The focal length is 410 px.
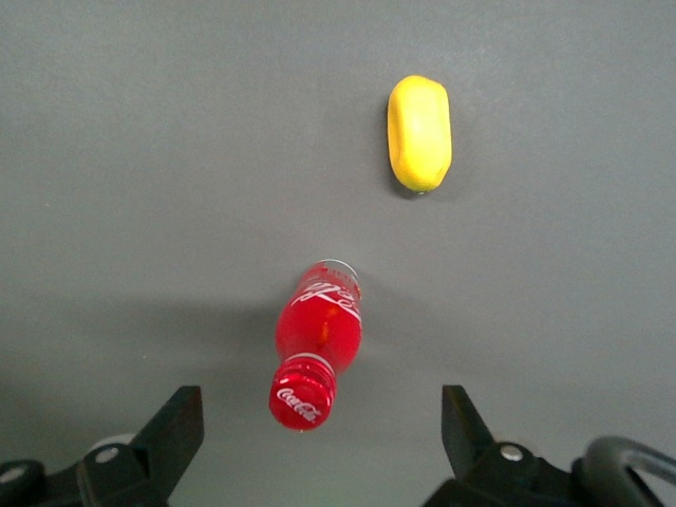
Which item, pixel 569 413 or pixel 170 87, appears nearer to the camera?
pixel 170 87

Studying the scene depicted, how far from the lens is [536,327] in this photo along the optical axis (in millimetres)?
357

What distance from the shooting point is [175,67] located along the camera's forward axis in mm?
324

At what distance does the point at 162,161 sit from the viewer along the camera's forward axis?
0.34m

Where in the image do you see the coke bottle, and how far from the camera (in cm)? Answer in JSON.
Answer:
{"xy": [315, 338], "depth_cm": 20.8}

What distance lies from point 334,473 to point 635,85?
0.42 metres

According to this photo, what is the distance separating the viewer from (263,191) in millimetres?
340

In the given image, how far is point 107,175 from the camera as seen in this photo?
0.34m

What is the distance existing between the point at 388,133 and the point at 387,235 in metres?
0.08

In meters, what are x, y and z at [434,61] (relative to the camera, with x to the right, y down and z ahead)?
(0.072, -0.152, 0.320)

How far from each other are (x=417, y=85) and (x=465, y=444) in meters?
0.25

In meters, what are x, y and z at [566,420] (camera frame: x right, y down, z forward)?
(0.206, 0.154, 0.372)

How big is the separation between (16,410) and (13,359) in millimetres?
51

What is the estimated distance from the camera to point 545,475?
9.3 centimetres

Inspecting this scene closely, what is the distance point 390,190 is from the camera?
0.34 m

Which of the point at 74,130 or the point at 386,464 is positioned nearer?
the point at 74,130

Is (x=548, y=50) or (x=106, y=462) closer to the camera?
(x=106, y=462)

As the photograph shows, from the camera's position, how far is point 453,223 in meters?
0.34
